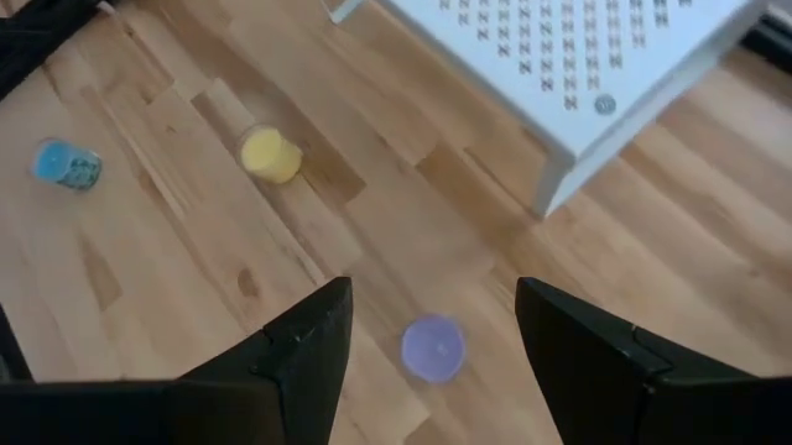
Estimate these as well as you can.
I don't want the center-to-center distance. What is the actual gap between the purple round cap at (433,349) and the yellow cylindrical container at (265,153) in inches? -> 7.4 inches.
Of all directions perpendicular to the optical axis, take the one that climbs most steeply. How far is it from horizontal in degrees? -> 18°.
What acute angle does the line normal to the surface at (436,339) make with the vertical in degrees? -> 3°.
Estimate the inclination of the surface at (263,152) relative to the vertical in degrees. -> 85°.
